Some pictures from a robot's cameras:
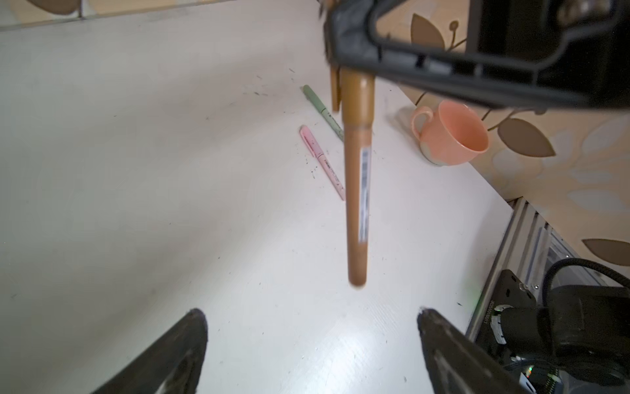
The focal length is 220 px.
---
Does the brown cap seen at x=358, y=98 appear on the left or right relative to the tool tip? Right, no doubt.
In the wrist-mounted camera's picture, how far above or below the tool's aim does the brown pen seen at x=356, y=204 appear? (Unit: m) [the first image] 0.041 metres up relative to the gripper axis.
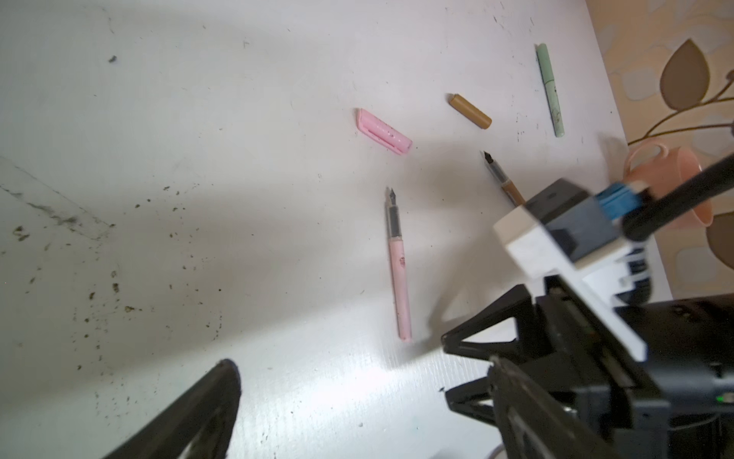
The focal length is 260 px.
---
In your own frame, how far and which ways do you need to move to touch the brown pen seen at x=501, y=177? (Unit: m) Looks like 0.163 metres to the right, 0.003 metres up and 0.232 metres forward.
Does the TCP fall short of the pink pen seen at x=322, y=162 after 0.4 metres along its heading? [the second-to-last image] no
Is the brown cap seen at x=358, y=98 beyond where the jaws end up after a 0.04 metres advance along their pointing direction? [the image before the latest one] no
